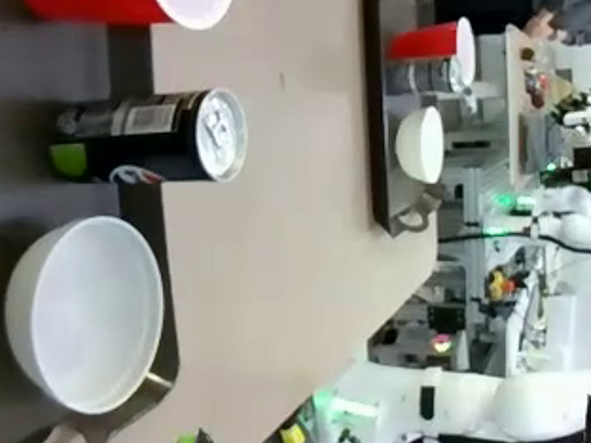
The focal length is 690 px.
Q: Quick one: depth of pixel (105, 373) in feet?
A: About 1.4 feet.
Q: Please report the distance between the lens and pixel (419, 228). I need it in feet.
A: Looks like 3.5 feet.
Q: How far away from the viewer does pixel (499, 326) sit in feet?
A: 9.2 feet or so.
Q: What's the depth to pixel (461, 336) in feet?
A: Maybe 9.4 feet.
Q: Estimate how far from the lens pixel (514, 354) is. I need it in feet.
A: About 9.1 feet from the camera.
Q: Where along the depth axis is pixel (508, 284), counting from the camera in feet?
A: The camera is 9.2 feet from pixel (508, 284).
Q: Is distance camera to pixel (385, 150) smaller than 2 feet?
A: no
